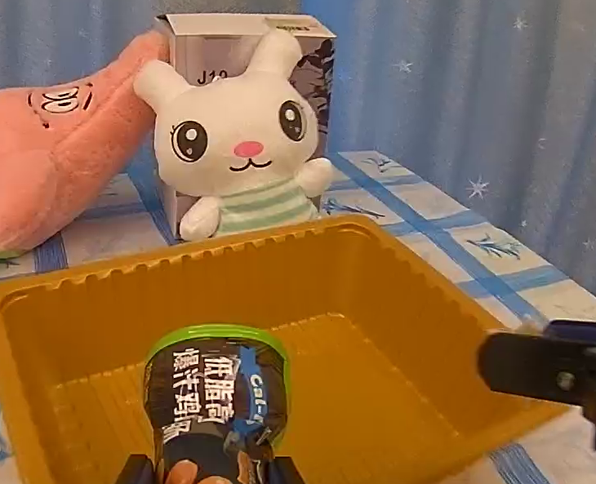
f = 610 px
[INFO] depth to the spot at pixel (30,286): 319mm.
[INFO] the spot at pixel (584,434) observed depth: 368mm.
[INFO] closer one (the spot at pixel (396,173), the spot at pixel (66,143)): The spot at pixel (66,143).
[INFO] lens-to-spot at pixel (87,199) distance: 494mm.
